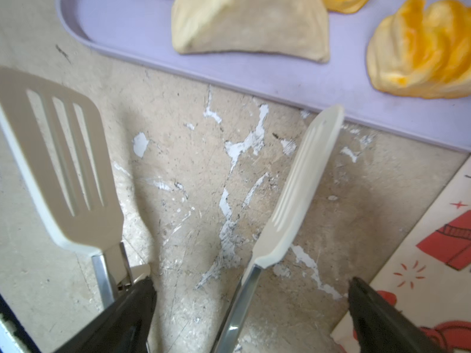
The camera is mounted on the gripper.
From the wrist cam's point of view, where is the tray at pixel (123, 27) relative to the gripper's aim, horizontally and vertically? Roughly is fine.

10 cm to the left, 12 cm up

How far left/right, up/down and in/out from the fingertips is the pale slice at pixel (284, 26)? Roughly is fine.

3 cm to the right, 11 cm up, 12 cm forward

